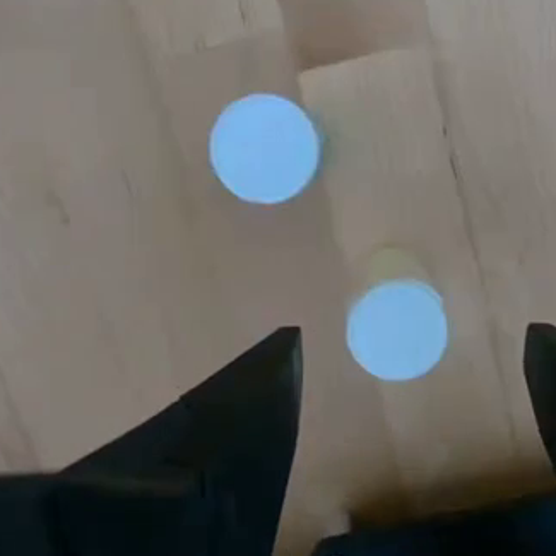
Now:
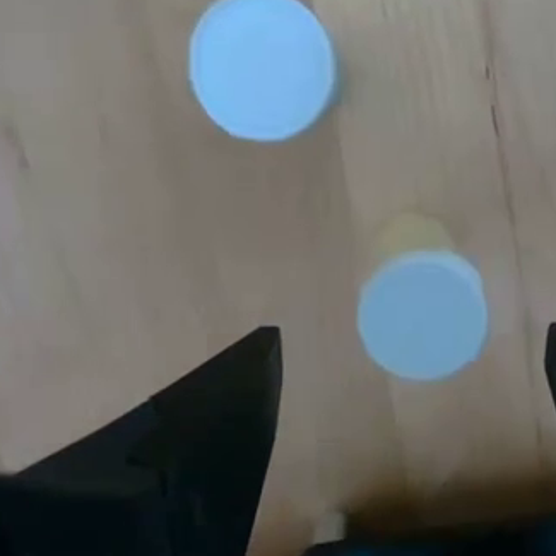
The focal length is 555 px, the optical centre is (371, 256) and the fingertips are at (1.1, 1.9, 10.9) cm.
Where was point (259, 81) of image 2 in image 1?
[264, 161]
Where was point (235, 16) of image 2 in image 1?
[244, 117]
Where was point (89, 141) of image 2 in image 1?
[119, 201]
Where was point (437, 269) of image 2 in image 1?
[407, 291]
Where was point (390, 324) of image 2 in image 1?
[374, 334]
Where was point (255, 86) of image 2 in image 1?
[261, 165]
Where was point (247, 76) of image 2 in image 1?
[255, 158]
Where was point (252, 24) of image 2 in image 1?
[258, 121]
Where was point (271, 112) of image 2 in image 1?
[272, 181]
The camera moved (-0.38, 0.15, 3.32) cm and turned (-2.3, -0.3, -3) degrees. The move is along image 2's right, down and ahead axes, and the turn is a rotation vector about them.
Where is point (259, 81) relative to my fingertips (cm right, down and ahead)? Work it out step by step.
In image 1: (264, 161)
Lens distortion: small
Corrected for the turn = (264, 161) rotated by (2.3, 0.3, 3) degrees = (272, 133)
Disparity in y = 133 - 81 = 52 px
Pixels from centre = 133 - 256 = -123 px
Depth = (focal length * move down - pixels from centre * move ahead) / disparity = (555 * 0.15 - (-123) * 3.32) / 52 = (83.25 - (-408.36)) / 52 = 491.61 / 52 = 9.5 cm
Right of the camera = (x - centre x) * depth / focal length = (259 - 371) * 9.5 / 555 = -1.9 cm
Down from the camera = (y - centre y) * depth / focal length = (81 - 256) * 9.5 / 555 = -3.0 cm
Offset = (right, down, depth) - fingertips = (-1.9, -3.0, 9.5) - (1.1, 1.9, 10.9) = (-3.0, -4.9, -1.4) cm
Between the fingers? no
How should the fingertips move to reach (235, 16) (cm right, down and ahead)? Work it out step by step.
In image 1: (244, 117)
Lens distortion: small
Corrected for the turn = (244, 117) rotated by (2.3, 0.3, 3) degrees = (254, 87)
Disparity in y = 87 - 16 = 71 px
Pixels from centre = 87 - 256 = -169 px
Depth = (focal length * move down - pixels from centre * move ahead) / disparity = (555 * 0.15 - (-169) * 3.32) / 71 = (83.25 - (-561.08)) / 71 = 644.33 / 71 = 9.1 cm
Right of the camera = (x - centre x) * depth / focal length = (235 - 371) * 9.1 / 555 = -2.2 cm
Down from the camera = (y - centre y) * depth / focal length = (16 - 256) * 9.1 / 555 = -3.9 cm
Offset = (right, down, depth) - fingertips = (-2.2, -3.9, 9.1) - (1.1, 1.9, 10.9) = (-3.3, -5.8, -1.8) cm
Between the fingers? no
